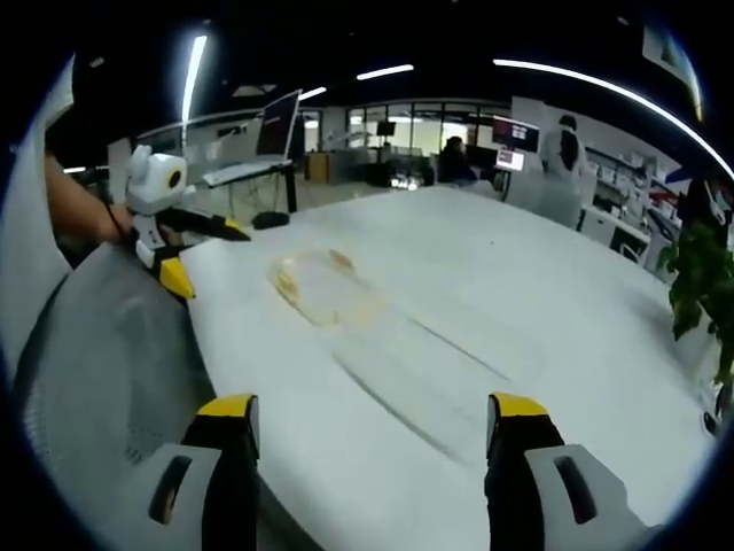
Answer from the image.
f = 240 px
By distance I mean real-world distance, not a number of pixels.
distance from the spot at pixel 252,90 to the spot at pixel 455,468 - 610.9cm.
the spot at pixel 383,410 distance from lens - 19.6cm.
distance to the spot at pixel 317,106 minus distance to the spot at pixel 435,444 - 441.1cm.
the spot at pixel 344,141 distance from viewpoint - 496.6cm.
proximity winner the spot at pixel 311,366 vs the spot at pixel 455,468 - The spot at pixel 455,468.
the spot at pixel 252,90 z distance from camera - 357.0cm.
Euclidean distance the spot at pixel 435,444 to the spot at pixel 383,410 - 5.7cm.
